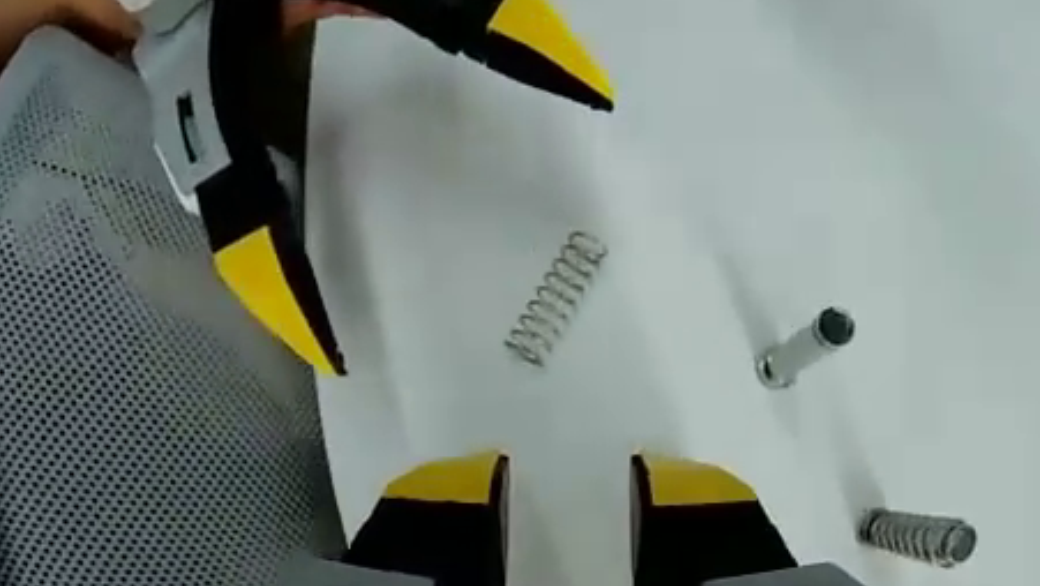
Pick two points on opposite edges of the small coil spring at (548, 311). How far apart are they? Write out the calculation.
True size ≈ 5.5 cm
Endpoints: (522, 356), (594, 236)
Size in pixels = √((594 - 522)² + (356 - 236)²) = 140 px
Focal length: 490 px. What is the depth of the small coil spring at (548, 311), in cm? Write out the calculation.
Distance from the camera = focal length · true size / size in pixels = 490 · 5.5 / 140 = 19.2 cm
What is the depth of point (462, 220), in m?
0.207
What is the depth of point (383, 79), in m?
0.256
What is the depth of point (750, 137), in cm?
20.7
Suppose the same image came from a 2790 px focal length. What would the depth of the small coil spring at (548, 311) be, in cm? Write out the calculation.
Distance from the camera = focal length · true size / size in pixels = 2790 · 5.5 / 140 = 109.6 cm
